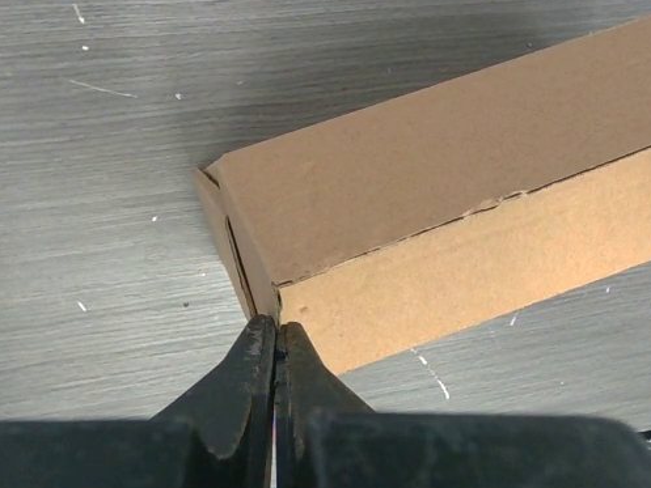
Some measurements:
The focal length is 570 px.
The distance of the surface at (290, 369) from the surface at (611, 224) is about 14 cm.
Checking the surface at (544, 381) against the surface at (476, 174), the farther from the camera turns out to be the surface at (544, 381).
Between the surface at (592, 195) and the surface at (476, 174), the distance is 5 cm.
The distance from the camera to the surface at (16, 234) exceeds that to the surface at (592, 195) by 12 cm.
